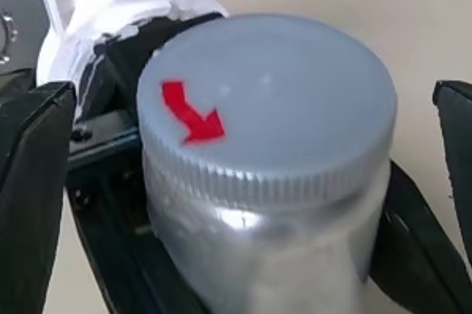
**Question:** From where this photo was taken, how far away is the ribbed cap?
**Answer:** 116 mm

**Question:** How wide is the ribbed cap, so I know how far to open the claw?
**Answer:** 48 mm

